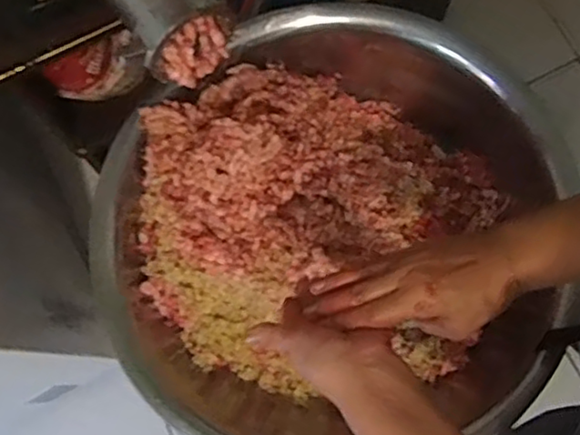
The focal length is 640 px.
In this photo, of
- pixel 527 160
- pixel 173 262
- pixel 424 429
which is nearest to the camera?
pixel 424 429

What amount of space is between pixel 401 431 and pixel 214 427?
39.0 centimetres

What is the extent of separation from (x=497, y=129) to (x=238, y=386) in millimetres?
526

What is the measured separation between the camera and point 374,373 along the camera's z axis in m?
0.47

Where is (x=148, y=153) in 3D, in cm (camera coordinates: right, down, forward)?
(-18.2, -8.3, 84.1)

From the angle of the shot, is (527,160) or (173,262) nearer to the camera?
(173,262)

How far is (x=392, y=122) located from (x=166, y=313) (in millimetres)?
418

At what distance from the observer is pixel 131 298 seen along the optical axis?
0.85m

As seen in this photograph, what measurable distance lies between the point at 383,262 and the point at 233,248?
31.7 centimetres

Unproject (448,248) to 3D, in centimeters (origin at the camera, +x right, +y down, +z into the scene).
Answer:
(12.6, 2.5, 50.6)

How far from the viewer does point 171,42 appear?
56.4 centimetres

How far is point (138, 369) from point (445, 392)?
40.9cm

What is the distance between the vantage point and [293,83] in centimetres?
88.6

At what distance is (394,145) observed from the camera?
0.90 metres

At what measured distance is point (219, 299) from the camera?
0.86 meters

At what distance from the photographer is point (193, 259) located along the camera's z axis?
31.55 inches

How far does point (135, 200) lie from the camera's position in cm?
88.6

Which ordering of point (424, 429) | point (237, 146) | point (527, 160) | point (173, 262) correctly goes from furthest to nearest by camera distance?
point (527, 160) > point (173, 262) > point (237, 146) > point (424, 429)

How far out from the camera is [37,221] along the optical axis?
127.0 cm

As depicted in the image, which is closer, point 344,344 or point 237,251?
point 344,344

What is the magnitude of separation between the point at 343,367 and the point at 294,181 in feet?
1.26

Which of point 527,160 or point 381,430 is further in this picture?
point 527,160

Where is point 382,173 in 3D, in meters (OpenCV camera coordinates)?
(0.117, -0.056, 0.812)
